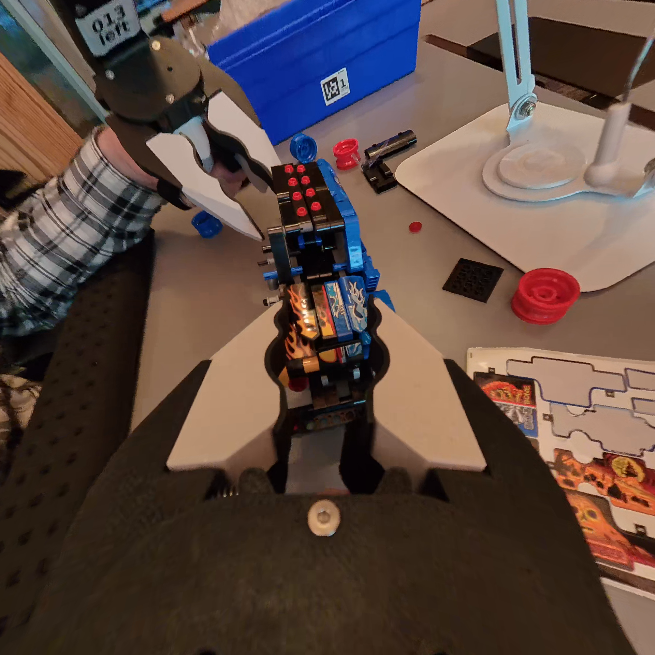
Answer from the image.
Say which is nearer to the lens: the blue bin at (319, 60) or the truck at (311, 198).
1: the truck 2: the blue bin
1
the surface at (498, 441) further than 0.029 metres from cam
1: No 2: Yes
2
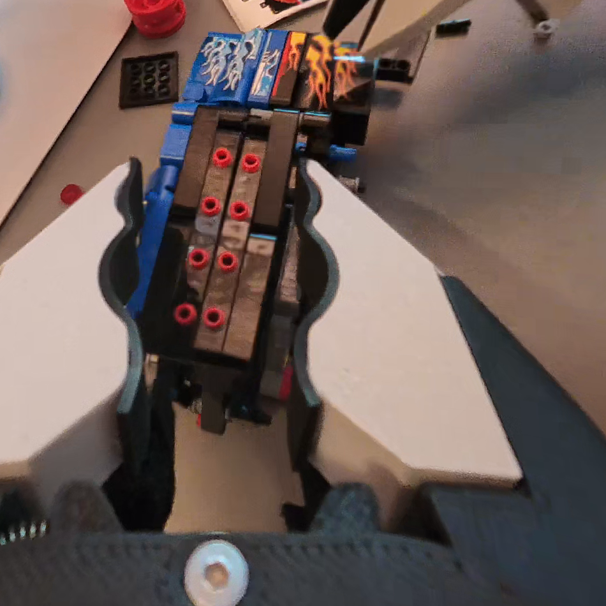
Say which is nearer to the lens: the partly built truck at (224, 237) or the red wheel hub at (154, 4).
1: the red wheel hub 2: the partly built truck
2
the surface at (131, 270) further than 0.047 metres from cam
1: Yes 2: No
1
